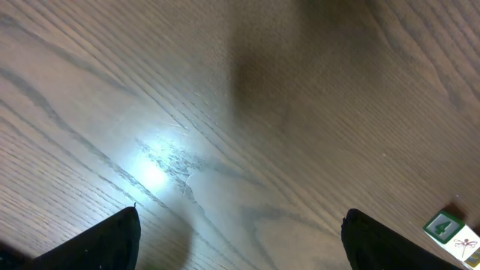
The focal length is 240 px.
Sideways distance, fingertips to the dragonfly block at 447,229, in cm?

Right by 21.1 centimeters

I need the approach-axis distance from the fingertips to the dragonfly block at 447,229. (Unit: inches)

About 4.3 inches

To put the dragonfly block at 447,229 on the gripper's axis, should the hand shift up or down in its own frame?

Down

